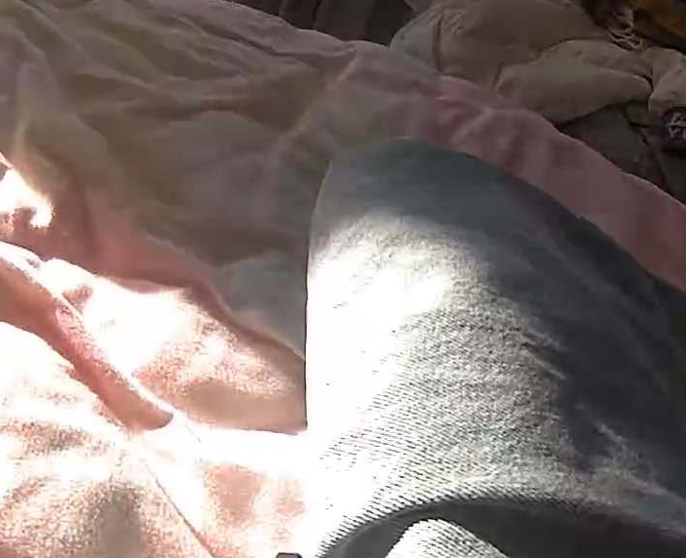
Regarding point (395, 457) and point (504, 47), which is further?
point (504, 47)

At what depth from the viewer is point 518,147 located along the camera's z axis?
1.430ft

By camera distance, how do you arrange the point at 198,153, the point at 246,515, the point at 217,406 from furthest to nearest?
the point at 198,153, the point at 217,406, the point at 246,515

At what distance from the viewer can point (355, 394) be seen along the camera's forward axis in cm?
15.6

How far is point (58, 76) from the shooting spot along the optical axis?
1.111 feet

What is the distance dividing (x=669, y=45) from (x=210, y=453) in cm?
103.2

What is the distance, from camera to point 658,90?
86.6 centimetres

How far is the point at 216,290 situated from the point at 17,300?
91mm

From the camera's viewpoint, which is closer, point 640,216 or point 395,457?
point 395,457

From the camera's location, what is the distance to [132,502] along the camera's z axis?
6.96 inches

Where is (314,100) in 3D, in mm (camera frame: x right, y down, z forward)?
(-23, -124, 405)

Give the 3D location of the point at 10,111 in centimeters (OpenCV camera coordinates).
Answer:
(-20.0, -10.9, 31.0)

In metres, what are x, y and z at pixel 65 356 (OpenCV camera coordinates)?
(-0.106, 0.024, 0.209)

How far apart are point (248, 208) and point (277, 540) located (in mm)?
184

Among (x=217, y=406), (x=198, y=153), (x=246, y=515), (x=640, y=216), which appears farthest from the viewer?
(x=640, y=216)

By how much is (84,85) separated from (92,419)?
24.0 centimetres

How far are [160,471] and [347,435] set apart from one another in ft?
0.262

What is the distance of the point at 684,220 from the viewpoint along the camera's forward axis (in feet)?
1.533

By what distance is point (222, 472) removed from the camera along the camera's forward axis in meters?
0.195

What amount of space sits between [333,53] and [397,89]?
0.060 meters

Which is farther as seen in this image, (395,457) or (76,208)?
(76,208)

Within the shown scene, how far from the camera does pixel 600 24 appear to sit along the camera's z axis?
100.3 cm

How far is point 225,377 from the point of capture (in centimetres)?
22.3
